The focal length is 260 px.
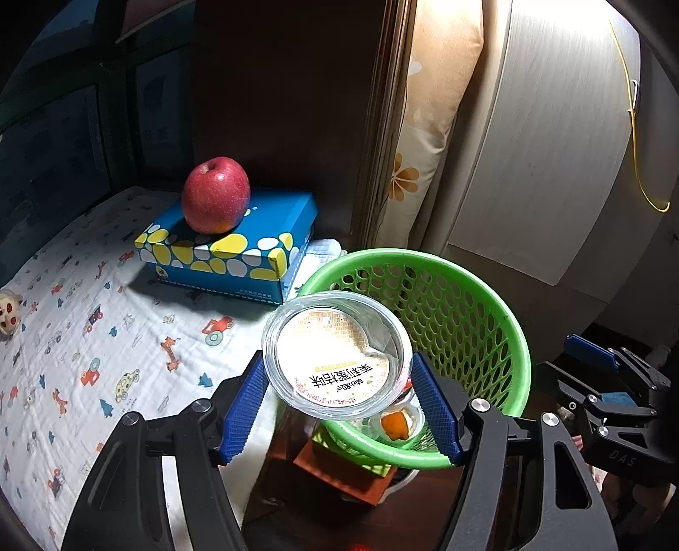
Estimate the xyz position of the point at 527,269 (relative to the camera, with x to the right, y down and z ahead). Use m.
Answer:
(0.497, -0.050, 0.558)

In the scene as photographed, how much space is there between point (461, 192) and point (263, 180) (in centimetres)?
43.4

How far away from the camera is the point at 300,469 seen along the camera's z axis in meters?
0.416

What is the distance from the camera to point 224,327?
28.9 cm

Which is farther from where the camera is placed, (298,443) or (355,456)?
(298,443)

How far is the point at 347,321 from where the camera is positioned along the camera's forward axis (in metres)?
0.135

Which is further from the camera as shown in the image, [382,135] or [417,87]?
[417,87]

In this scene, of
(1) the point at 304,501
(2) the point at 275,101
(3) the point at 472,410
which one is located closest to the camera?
(3) the point at 472,410

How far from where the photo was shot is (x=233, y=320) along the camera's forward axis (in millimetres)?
298

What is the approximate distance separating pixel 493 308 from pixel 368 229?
24.7 cm

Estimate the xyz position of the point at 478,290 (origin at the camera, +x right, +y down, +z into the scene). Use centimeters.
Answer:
(18.6, 0.4, 31.3)

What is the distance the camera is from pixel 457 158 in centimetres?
57.6

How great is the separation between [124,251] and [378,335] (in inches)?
20.22

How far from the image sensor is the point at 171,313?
29.9 centimetres

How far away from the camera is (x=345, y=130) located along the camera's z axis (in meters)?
0.292

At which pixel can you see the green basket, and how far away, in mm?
[516,339], 255 mm

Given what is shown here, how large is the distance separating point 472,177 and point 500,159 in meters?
0.080

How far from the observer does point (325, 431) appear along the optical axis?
37.8 centimetres

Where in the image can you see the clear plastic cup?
[338, 354]
